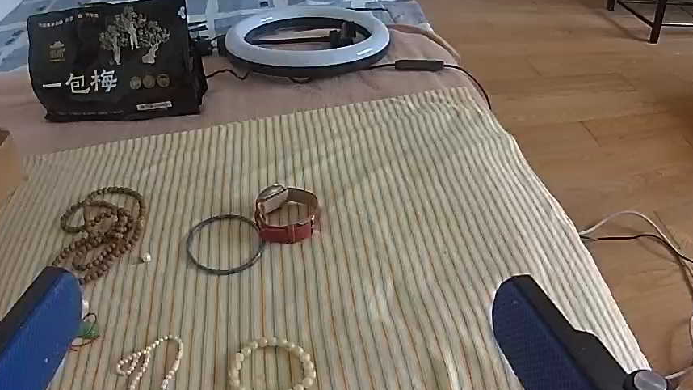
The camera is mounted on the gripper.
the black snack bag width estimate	15.3 cm
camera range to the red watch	46.5 cm
